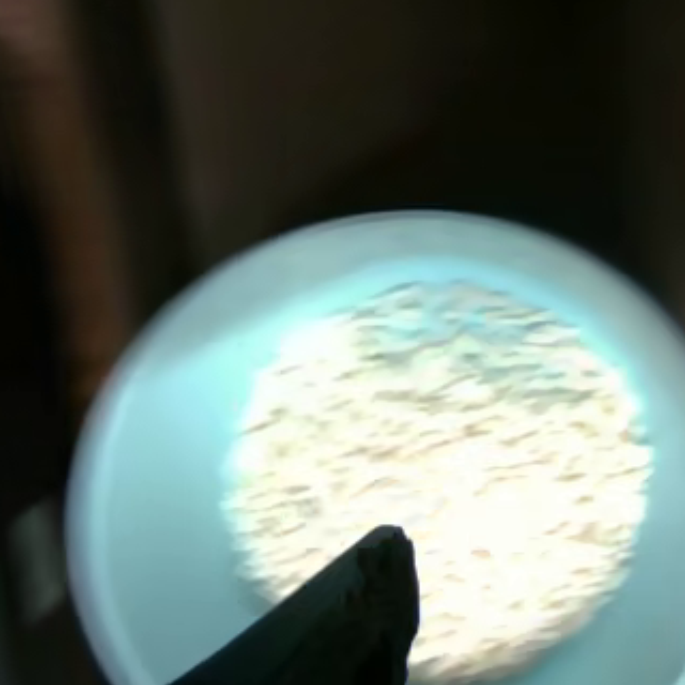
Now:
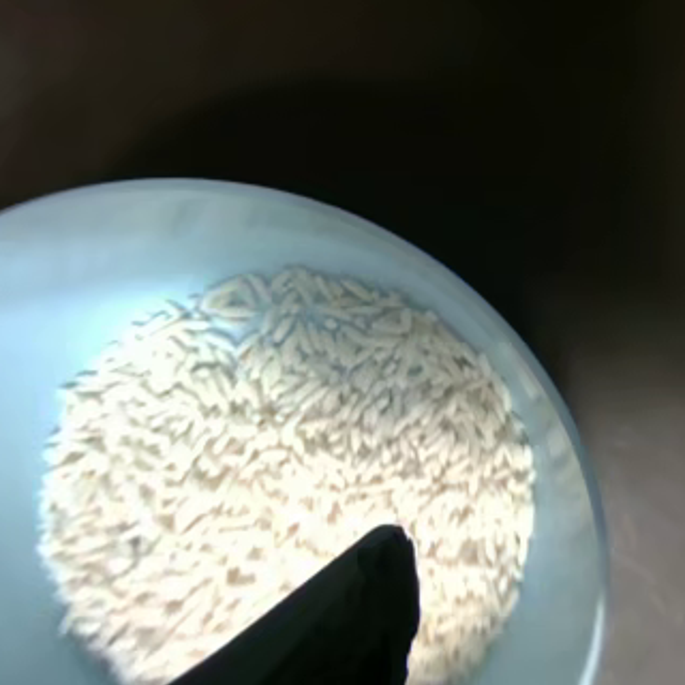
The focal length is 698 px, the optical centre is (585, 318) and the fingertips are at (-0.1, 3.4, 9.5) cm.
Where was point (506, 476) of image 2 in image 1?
[624, 471]
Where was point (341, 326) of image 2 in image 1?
[498, 333]
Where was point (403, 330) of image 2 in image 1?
[550, 341]
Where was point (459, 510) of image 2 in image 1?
[582, 497]
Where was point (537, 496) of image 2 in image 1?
[650, 488]
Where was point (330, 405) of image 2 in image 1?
[485, 399]
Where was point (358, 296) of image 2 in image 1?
[515, 309]
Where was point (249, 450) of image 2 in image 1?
[412, 432]
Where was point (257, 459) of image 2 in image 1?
[419, 440]
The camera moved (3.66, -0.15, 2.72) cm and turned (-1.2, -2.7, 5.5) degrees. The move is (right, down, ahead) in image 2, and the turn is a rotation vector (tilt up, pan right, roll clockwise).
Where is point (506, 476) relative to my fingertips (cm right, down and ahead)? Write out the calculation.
Match in image 1: (624, 471)
Lens distortion: small
Corrected for the turn = (624, 471) rotated by (1.2, 2.7, -5.5) degrees = (671, 450)
Parallax in x = 671 - 506 = 165 px
Pixels from centre = 671 - 585 = 86 px
Depth = (focal length * move right - pixels from centre * move ahead) / parallax = (698 * 3.66 - 86 * 2.72) / 165 = (2554.68 - 233.92) / 165 = 2320.76 / 165 = 14.1 cm
Right of the camera = (x - centre x) * depth / focal length = (506 - 585) * 14.1 / 698 = -1.6 cm
Down from the camera = (y - centre y) * depth / focal length = (476 - 318) * 14.1 / 698 = 3.2 cm
Offset = (right, down, depth) - fingertips = (-1.6, 3.2, 14.1) - (-0.1, 3.4, 9.5) = (-1.5, -0.2, 4.6) cm
Between the fingers? no
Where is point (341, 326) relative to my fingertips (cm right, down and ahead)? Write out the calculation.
Match in image 1: (498, 333)
Lens distortion: small
Corrected for the turn = (498, 333) rotated by (1.2, 2.7, -5.5) degrees = (532, 325)
Parallax in x = 532 - 341 = 191 px
Pixels from centre = 532 - 585 = -53 px
Depth = (focal length * move right - pixels from centre * move ahead) / parallax = (698 * 3.66 - (-53) * 2.72) / 191 = (2554.68 - (-144.16)) / 191 = 2698.84 / 191 = 14.1 cm
Right of the camera = (x - centre x) * depth / focal length = (341 - 585) * 14.1 / 698 = -4.9 cm
Down from the camera = (y - centre y) * depth / focal length = (326 - 318) * 14.1 / 698 = 0.2 cm
Offset = (right, down, depth) - fingertips = (-4.9, 0.2, 14.1) - (-0.1, 3.4, 9.5) = (-4.8, -3.2, 4.6) cm
Between the fingers? no
